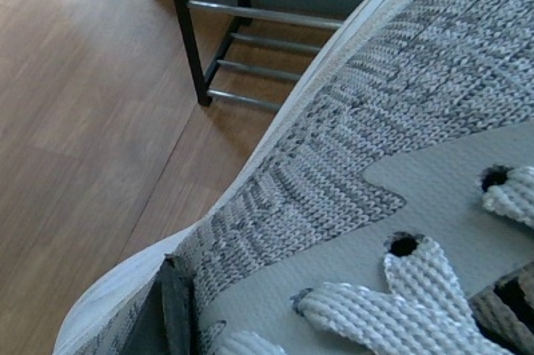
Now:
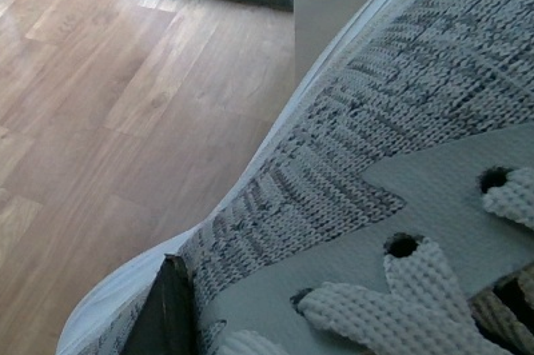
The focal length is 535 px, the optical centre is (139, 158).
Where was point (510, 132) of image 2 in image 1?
on the gripper
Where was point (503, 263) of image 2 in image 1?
on the gripper
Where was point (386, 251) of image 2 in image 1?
on the gripper
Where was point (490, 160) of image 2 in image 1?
on the gripper
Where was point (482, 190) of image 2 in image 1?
on the gripper
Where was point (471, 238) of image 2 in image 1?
on the gripper
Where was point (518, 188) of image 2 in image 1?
on the gripper
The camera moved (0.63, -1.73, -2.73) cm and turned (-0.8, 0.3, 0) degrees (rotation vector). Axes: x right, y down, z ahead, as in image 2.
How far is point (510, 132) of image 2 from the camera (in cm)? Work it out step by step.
Match in image 1: it moves with the camera, so can't triangulate
Depth ≈ 6.9 cm
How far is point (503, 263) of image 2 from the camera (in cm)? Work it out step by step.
Match in image 1: it moves with the camera, so can't triangulate
Depth ≈ 6.3 cm
